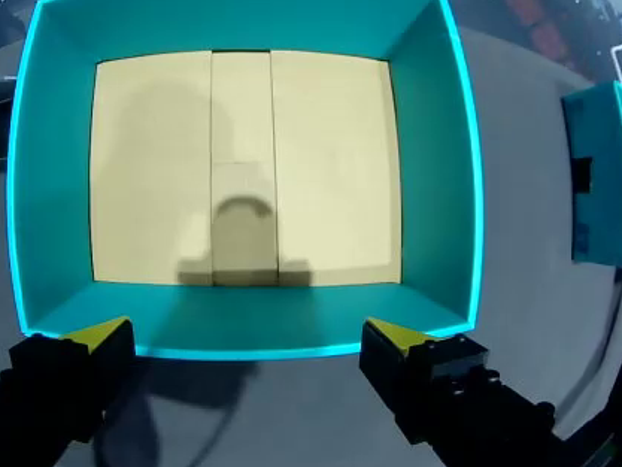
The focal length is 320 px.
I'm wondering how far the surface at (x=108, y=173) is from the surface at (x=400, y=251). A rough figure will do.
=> ~35 cm
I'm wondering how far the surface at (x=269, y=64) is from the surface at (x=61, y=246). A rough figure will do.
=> ~29 cm
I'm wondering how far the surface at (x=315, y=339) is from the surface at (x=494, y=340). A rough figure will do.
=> ~36 cm
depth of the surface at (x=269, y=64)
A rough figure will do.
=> 31 cm from the camera.
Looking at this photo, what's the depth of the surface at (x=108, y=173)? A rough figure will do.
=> Approximately 29 cm.
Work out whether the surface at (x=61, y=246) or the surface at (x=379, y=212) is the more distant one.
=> The surface at (x=379, y=212) is further.
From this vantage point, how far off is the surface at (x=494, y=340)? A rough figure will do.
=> The camera is 41 cm from the surface at (x=494, y=340).
